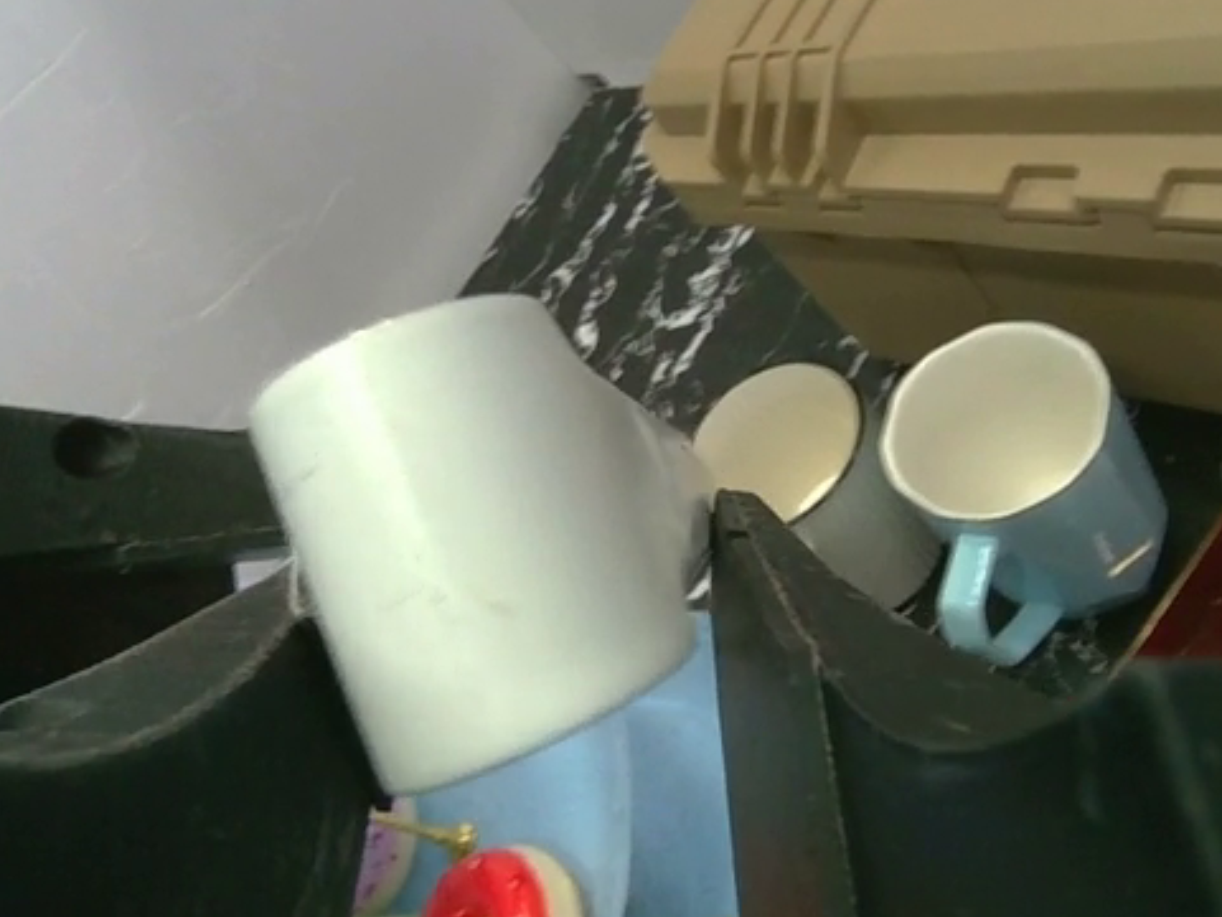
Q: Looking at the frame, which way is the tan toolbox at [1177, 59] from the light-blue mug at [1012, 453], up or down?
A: Up.
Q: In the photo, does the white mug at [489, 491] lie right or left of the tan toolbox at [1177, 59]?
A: Left.
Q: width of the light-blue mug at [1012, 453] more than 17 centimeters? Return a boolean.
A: False
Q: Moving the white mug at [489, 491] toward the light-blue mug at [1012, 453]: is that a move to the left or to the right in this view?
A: Right.
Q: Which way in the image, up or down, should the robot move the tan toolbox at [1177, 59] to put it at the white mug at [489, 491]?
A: Down.
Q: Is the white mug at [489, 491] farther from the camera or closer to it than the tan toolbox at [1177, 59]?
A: Closer.
